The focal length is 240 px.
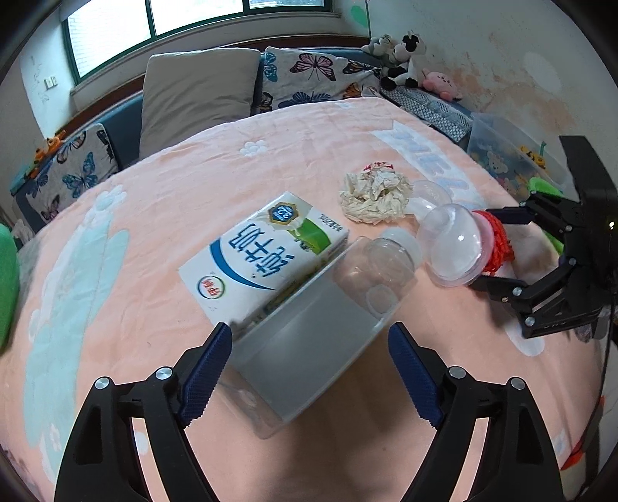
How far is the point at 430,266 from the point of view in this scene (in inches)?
6.89

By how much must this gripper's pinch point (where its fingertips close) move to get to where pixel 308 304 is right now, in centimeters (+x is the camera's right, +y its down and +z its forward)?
(0.0, -0.4, 4.5)

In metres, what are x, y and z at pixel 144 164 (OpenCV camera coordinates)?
(-0.283, -0.170, 0.313)

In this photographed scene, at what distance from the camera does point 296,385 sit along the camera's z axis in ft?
0.475

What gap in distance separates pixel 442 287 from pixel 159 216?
307mm

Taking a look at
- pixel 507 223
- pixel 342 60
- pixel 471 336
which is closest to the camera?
pixel 471 336

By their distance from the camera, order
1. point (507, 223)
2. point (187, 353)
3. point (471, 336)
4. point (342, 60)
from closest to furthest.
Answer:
point (187, 353) < point (471, 336) < point (507, 223) < point (342, 60)

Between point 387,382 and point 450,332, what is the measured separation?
0.066 meters

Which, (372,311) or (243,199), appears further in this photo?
(243,199)

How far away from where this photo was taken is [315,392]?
142 mm

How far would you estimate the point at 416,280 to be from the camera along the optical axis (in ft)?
0.606

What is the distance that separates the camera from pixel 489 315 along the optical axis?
0.163 meters

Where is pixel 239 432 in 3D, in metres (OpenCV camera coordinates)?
(-0.046, 0.115, 0.126)

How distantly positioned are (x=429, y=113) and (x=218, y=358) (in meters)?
1.200

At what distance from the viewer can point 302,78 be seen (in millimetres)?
805

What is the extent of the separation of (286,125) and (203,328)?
0.328m

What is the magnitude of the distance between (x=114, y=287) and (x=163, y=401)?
21.0 centimetres

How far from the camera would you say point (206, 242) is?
0.697ft

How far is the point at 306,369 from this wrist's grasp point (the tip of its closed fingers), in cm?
4.3

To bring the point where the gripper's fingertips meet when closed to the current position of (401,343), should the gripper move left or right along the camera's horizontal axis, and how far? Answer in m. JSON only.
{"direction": "right", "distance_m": 0.041}

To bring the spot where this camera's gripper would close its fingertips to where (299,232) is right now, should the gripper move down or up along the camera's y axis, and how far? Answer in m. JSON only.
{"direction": "up", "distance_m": 0.055}

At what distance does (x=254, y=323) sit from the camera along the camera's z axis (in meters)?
0.132

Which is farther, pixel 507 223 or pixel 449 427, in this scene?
pixel 507 223

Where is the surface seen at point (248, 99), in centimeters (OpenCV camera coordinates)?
(-25.5, -69.5, 81.2)

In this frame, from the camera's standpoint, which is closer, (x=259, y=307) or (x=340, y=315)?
(x=259, y=307)

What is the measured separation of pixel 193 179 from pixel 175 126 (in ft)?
2.372

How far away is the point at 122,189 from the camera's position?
0.283 meters
